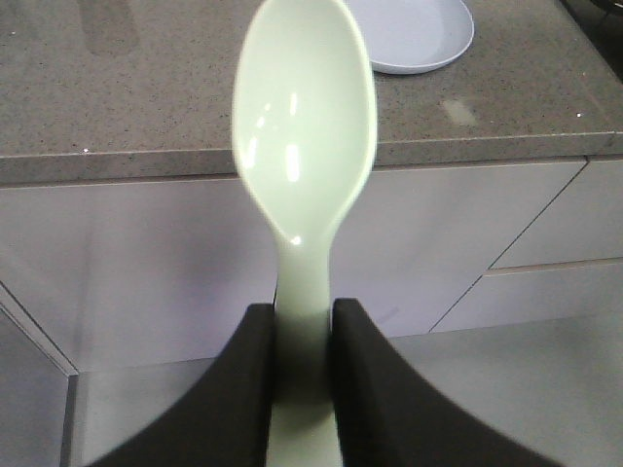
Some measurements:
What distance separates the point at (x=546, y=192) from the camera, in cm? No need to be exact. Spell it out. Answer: seventy centimetres
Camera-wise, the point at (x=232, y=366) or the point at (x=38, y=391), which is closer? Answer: the point at (x=232, y=366)
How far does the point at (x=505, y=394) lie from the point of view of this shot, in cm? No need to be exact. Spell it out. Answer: one hundred twenty-seven centimetres
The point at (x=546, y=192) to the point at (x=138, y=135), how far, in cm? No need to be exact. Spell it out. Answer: fifty-six centimetres
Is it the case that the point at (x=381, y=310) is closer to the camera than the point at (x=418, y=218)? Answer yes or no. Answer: no
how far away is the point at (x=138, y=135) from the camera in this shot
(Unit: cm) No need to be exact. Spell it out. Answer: fifty-one centimetres
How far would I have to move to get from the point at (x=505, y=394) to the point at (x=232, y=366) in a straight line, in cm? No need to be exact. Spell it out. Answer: one hundred thirty-eight centimetres
